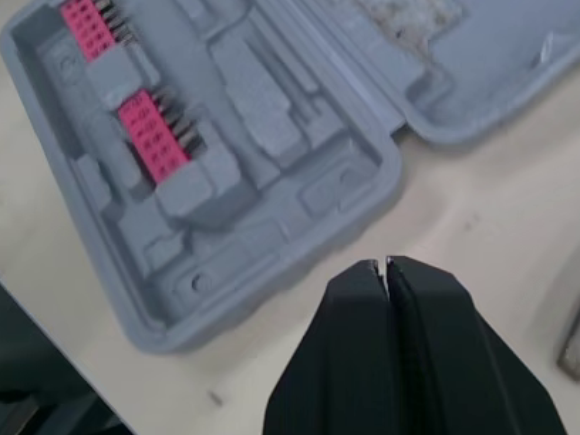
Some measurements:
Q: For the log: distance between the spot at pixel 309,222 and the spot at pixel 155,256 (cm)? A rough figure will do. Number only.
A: 6
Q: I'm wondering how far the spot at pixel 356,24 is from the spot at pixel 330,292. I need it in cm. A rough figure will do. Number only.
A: 19
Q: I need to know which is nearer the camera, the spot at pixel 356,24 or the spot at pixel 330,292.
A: spot at pixel 330,292
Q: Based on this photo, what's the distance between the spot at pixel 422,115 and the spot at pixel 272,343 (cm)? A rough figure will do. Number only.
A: 10
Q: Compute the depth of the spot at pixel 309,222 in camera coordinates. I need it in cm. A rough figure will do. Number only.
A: 22
